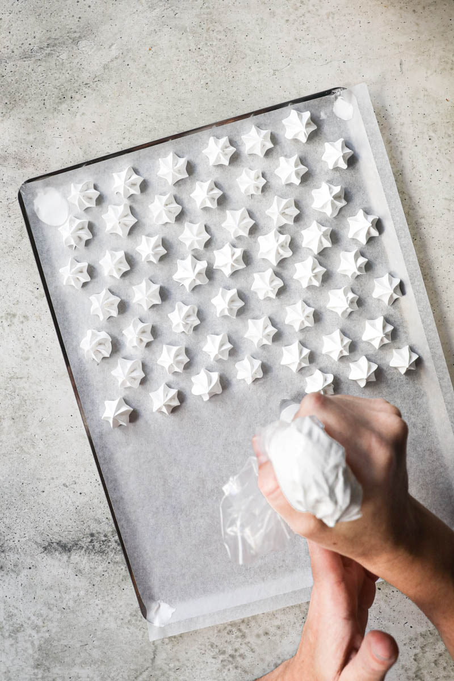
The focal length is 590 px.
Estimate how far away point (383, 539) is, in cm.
58.5
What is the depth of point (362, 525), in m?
0.568
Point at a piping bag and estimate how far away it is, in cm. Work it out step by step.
Position in the image: (296, 480)
Endpoints: (227, 550), (333, 440)
Span in the image = √((333 − 227)² + (550 − 440)²) = 153 px
Real span ≈ 14.0 cm
Depth = focal length × real span ÷ span in the image = 590 × 14.0 ÷ 153 = 54.0 cm
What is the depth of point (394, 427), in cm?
60.1
